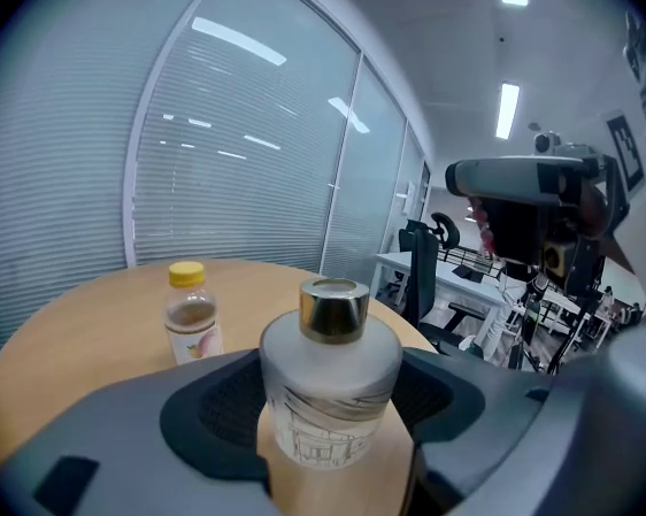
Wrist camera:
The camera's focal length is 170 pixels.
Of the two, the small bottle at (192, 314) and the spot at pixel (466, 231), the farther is the spot at pixel (466, 231).
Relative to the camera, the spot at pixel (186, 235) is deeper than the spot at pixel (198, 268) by 0.43 m.
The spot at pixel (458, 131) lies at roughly 2.51 m from the camera.
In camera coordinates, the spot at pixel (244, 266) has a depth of 0.67 m.
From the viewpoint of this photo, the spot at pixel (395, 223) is 2.18 m away.
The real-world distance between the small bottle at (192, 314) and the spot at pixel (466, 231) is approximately 5.03 m.
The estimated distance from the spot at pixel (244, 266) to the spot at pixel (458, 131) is 4.39 m.
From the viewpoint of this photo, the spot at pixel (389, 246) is 2.23 m away.
